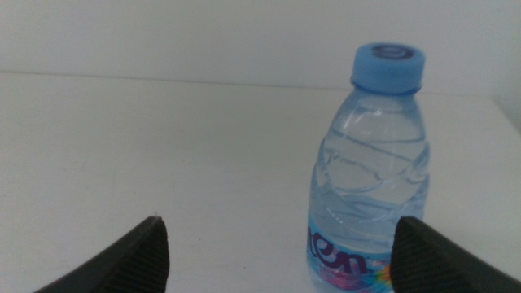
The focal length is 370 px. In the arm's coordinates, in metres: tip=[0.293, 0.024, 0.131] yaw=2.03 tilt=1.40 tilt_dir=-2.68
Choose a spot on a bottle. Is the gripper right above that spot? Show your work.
Bottle: at (369, 178)
Spot straight below the gripper: below the picture
Offset right in the picture ≈ 0.049 m
Offset up in the picture ≈ 0.068 m
Picture right, in the arm's axes = (cos(yaw), sin(yaw)) = (cos(2.03), sin(2.03)) = (-0.443, 0.896)
Picture up, in the arm's axes = (-sin(yaw), cos(yaw)) = (-0.896, -0.443)
Move = offset right × picture right + offset up × picture up = 0.049 × (-0.443, 0.896) + 0.068 × (-0.896, -0.443) = (-0.083, 0.014) m
New position = tip + move = (0.293, 0.024) + (-0.083, 0.014) = (0.210, 0.038) m
Length of the move = √((-0.083)² + 0.014²) = 0.084 m
Lined up (within 0.02 m)? 0.084 ≥ 0.02, so no
